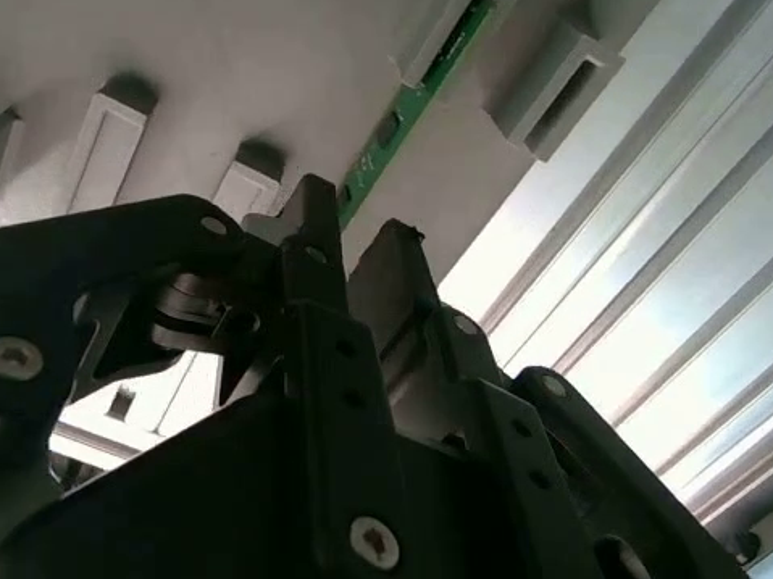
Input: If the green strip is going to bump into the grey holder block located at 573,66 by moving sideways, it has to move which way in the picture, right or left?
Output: Right.
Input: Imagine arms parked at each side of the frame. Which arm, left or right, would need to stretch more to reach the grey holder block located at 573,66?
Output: Left.
